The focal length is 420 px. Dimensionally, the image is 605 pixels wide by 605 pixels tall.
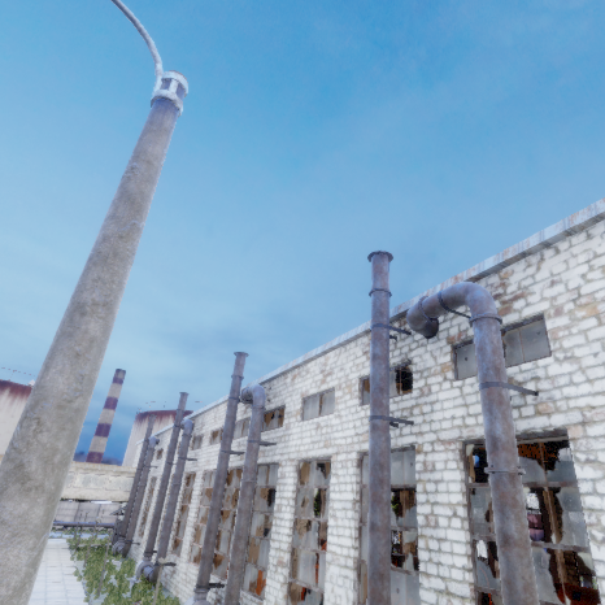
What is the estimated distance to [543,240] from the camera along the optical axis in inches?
366

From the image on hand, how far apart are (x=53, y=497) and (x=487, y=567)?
58.2m

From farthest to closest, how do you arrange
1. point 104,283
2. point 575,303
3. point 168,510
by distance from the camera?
point 168,510, point 575,303, point 104,283

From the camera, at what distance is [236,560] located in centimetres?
1762

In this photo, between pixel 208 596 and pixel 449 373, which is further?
pixel 208 596

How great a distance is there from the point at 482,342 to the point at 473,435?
103 inches

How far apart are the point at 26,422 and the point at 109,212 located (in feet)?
5.32

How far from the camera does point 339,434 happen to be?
15.4 metres

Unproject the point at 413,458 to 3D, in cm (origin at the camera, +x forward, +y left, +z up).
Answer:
(3696, -1001, -1386)

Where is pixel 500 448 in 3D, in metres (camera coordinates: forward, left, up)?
(7.97, -3.88, -2.84)

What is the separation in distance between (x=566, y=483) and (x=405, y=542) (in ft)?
103

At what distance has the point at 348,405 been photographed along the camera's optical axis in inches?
603

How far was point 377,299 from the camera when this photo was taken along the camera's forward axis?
1330 cm

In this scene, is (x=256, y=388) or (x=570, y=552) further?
(x=570, y=552)

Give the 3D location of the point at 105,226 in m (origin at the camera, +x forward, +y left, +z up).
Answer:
(3.32, 1.51, 0.60)

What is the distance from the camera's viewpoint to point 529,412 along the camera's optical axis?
8.88 m

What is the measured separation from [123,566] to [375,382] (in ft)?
103

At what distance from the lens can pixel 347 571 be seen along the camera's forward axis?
511 inches

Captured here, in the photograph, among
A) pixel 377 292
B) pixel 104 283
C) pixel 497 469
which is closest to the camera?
pixel 104 283

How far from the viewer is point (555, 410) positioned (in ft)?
27.5

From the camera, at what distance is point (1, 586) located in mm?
2348

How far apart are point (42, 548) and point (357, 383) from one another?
13209 mm

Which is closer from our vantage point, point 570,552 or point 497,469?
point 497,469
